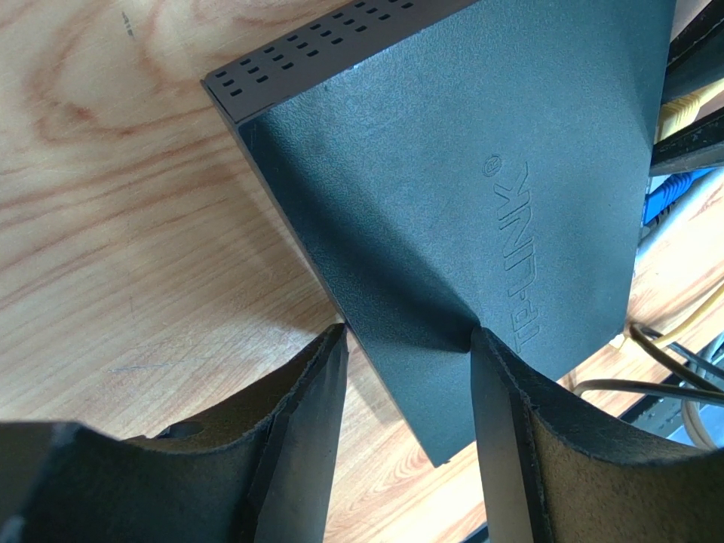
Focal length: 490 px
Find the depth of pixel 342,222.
The depth is 9.9 centimeters.
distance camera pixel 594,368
27.9 centimeters.
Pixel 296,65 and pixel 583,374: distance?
About 25.6 centimeters.
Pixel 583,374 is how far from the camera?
It's about 27.6 centimeters away.
